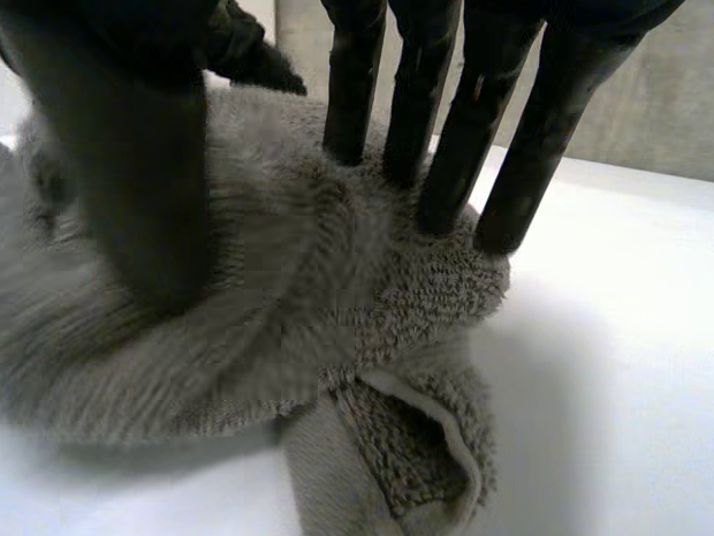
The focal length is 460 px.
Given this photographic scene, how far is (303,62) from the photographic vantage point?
2.604 feet

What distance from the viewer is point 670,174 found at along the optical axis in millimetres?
522

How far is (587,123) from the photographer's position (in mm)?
557

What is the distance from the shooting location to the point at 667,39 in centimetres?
48.7

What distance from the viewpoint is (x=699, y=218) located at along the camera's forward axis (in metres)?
0.395

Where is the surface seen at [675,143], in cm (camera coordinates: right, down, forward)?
(35.8, -14.0, 51.0)

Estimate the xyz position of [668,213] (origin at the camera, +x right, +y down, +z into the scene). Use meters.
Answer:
(0.277, -0.048, 0.404)

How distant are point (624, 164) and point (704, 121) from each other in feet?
0.275

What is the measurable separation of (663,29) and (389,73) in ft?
1.148

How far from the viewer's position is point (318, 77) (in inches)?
30.88

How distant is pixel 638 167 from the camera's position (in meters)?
0.538

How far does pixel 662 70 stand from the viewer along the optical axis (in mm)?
498

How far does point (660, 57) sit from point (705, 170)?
0.133 meters

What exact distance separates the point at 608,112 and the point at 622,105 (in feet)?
0.051

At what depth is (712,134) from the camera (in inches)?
19.24

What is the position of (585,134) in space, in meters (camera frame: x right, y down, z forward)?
(0.283, -0.166, 0.562)
